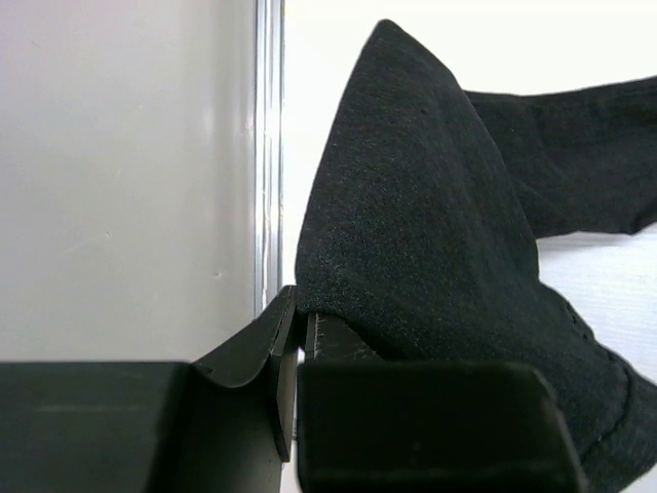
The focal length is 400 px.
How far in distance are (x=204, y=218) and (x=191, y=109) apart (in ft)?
0.350

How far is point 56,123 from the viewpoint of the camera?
0.272 metres

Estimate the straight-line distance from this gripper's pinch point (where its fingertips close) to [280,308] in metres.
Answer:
0.033

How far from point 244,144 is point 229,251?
121 mm

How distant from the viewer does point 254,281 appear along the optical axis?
47.1 centimetres

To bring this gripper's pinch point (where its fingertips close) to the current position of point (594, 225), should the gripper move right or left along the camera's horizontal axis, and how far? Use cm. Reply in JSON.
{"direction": "right", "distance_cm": 20.3}

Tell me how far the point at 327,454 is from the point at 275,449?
47 millimetres

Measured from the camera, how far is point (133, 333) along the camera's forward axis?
339mm

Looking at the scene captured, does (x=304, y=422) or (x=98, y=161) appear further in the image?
(x=98, y=161)

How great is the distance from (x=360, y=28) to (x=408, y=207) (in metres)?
0.301

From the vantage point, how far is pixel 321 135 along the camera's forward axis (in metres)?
0.405

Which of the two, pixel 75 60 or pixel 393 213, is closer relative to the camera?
pixel 393 213

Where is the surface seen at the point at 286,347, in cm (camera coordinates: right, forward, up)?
(-0.8, 9.0, -2.2)

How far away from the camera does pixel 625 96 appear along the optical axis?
0.277 metres

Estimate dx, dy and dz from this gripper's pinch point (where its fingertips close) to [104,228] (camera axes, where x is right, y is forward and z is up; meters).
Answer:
(-0.162, 0.159, 0.034)

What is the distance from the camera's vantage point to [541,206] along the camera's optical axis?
28.0cm

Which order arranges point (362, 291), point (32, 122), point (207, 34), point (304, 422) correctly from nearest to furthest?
point (304, 422)
point (362, 291)
point (32, 122)
point (207, 34)

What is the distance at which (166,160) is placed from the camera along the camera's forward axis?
0.363 metres

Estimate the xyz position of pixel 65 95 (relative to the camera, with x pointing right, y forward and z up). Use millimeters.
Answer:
(-177, 276, 107)

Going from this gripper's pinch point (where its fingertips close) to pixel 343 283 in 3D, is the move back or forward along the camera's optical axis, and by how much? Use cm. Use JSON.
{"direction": "back", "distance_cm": 2.9}

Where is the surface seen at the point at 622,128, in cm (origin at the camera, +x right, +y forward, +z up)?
(20.9, 27.6, 8.4)

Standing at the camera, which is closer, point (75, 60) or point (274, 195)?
point (75, 60)

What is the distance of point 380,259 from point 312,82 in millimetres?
322

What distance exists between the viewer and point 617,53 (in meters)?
0.297

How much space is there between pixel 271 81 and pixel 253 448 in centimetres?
42.6

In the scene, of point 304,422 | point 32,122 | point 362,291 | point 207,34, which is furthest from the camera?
point 207,34

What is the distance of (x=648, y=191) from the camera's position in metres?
0.275
